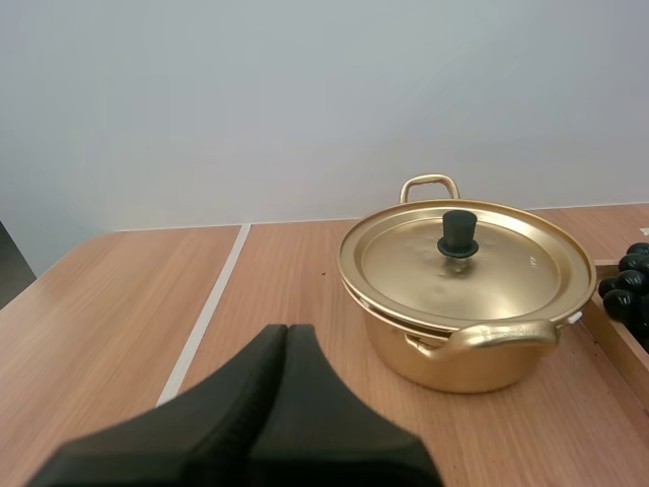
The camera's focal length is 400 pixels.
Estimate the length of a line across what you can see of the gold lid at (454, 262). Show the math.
True size: about 16.7 cm
Endpoints: (360, 221), (571, 314)
Size in the image = sqrt((571 - 360)^2 + (314 - 221)^2) = 231 px
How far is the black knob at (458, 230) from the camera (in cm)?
27.5
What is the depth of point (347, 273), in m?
0.27
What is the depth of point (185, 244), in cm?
47.5
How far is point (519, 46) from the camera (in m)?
0.39
